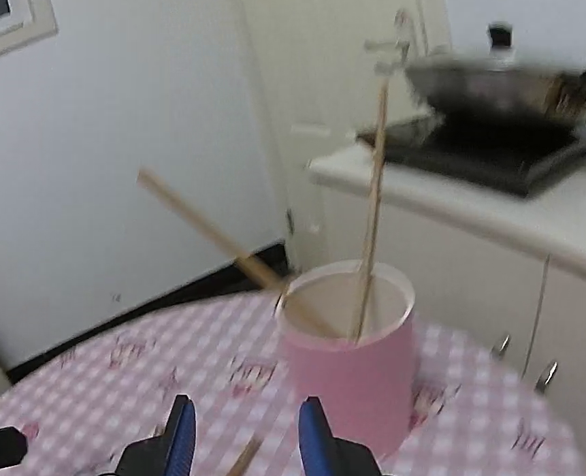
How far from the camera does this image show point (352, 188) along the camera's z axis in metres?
0.58

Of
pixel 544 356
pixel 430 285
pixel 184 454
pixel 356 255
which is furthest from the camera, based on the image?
pixel 356 255

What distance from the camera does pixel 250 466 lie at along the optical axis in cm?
25.8

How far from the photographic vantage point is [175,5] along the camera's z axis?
55.38 inches

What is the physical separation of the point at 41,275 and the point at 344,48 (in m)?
1.33

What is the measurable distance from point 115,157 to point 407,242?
4.168 ft

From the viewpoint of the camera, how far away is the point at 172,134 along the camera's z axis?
61.19 inches

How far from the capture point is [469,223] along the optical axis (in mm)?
425

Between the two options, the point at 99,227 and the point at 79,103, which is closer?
the point at 79,103

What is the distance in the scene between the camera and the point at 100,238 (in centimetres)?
150.6

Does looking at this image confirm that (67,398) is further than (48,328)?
No

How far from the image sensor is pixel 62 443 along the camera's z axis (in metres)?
0.29

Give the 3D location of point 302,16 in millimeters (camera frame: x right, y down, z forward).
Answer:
(48, -715, 1221)

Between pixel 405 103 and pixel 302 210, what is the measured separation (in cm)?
76.4

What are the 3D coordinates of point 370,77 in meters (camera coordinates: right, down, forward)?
(0.223, -0.452, 1.114)

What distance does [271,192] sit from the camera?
6.099ft

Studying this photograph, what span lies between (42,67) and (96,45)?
209 millimetres

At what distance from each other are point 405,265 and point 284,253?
1.45 m

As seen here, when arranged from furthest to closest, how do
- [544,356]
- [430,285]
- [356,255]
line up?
1. [356,255]
2. [430,285]
3. [544,356]

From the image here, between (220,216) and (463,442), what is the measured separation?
1.59 m

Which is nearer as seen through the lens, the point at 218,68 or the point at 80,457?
the point at 80,457

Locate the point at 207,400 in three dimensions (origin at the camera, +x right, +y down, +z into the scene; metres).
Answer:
(-0.070, 0.133, 0.325)

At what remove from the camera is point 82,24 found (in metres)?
1.25
